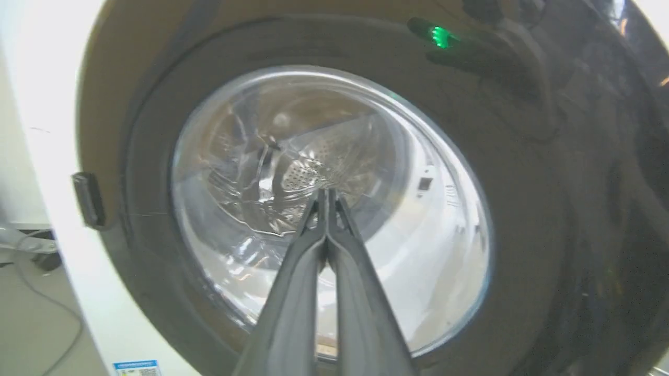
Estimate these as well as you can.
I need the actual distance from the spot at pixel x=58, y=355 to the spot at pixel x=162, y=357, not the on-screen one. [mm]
336
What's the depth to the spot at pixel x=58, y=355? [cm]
50.9
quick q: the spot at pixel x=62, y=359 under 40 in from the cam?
Yes.
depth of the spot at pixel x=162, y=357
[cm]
41.4
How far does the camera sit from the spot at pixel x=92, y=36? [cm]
22.9
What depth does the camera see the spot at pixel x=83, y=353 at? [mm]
527
